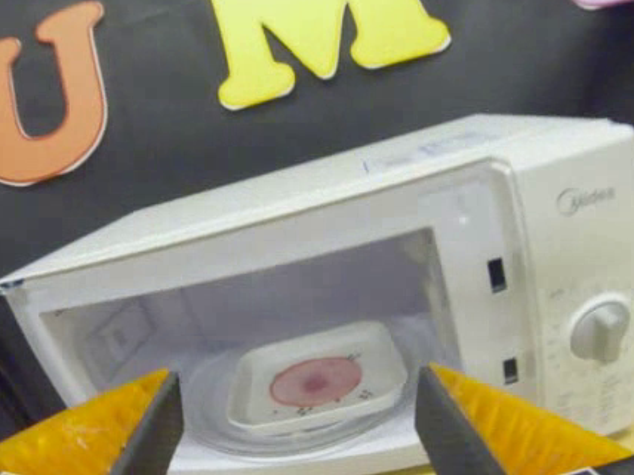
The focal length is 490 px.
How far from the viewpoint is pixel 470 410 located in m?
0.120

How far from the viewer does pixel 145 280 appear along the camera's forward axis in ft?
0.912

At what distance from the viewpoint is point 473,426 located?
109mm

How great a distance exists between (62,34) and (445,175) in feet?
2.099

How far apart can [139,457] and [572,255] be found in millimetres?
213

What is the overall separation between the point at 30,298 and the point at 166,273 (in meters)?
0.113

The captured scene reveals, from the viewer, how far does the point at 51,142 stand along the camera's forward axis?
61.1 centimetres

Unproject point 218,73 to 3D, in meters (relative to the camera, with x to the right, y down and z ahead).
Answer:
(-0.131, -0.250, 0.594)

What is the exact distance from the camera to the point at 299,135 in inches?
23.83

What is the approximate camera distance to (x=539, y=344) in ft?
0.772

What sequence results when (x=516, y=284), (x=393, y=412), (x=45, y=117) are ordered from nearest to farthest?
(x=516, y=284)
(x=393, y=412)
(x=45, y=117)

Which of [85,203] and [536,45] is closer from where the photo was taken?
[536,45]

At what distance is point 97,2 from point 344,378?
66.6 centimetres

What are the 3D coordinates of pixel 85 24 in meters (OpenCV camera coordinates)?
(-0.342, -0.354, 0.576)

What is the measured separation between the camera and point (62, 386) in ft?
1.014

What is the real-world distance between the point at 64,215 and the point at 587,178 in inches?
26.33

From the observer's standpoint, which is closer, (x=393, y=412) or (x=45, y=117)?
(x=393, y=412)

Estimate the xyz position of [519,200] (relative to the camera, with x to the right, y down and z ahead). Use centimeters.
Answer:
(9.7, -1.8, 21.1)

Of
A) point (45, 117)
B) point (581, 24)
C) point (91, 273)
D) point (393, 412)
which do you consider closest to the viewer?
point (91, 273)

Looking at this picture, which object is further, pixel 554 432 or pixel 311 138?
pixel 311 138

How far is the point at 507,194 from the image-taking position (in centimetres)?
21.5

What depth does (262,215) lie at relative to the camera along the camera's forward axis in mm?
259

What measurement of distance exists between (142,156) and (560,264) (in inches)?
22.23
